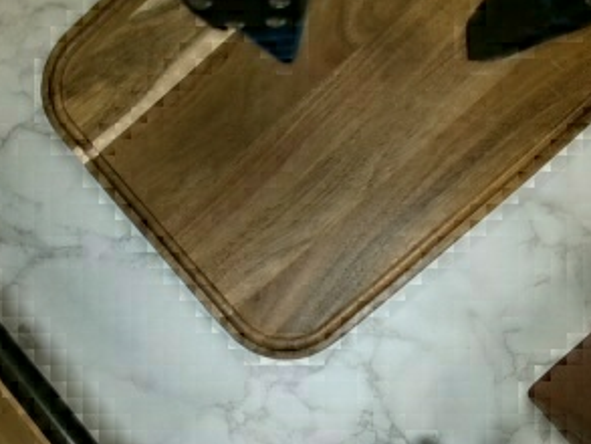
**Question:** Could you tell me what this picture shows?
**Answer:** A brown wooden board with rounded corners lies on a white marble-patterned surface, with two dark gripper fingers at the top and parts of other brown and black objects at the lower corners.

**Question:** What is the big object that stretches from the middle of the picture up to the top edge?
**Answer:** It looks like a wooden cutting board with rounded corners and a groove around its edge.

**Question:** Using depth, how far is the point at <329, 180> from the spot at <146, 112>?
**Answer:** 5.8 inches

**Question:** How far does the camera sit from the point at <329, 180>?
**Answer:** 17.9 inches

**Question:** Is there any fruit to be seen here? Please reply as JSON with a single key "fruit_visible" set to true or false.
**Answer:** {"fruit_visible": false}

